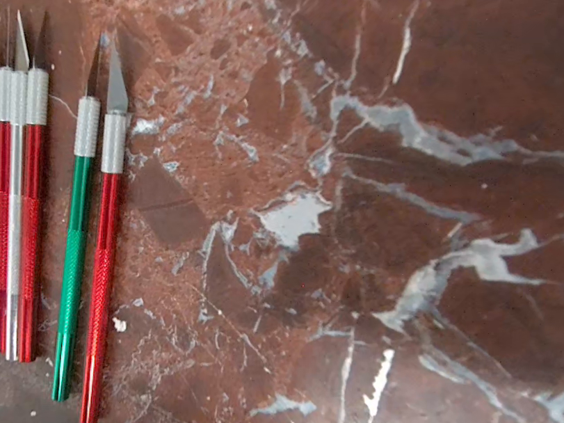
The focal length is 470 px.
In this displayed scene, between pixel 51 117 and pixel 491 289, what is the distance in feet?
0.530

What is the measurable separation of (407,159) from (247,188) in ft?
0.156

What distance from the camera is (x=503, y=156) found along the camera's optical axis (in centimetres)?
13.6

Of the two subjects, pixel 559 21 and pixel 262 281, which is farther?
pixel 262 281

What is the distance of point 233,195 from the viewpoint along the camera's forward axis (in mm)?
157

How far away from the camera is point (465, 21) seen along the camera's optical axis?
138 mm

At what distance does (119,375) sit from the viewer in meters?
0.173

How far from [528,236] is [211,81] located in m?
0.098

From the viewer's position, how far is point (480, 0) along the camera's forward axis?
0.136m

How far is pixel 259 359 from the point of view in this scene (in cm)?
15.7

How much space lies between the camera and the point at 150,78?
0.164m

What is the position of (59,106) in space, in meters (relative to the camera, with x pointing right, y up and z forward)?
(-0.091, 0.040, 0.176)

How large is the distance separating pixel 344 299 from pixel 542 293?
0.155 feet

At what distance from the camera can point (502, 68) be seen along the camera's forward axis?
136 millimetres

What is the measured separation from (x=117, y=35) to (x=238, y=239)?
85mm

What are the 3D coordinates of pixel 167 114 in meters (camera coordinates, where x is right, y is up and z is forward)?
(-0.042, 0.032, 0.162)

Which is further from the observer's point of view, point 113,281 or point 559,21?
point 113,281

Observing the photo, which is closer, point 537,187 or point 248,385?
point 537,187

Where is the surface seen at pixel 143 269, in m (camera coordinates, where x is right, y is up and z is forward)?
(-0.052, -0.020, 0.168)

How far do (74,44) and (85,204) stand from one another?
0.060m

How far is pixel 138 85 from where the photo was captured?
16.5 centimetres
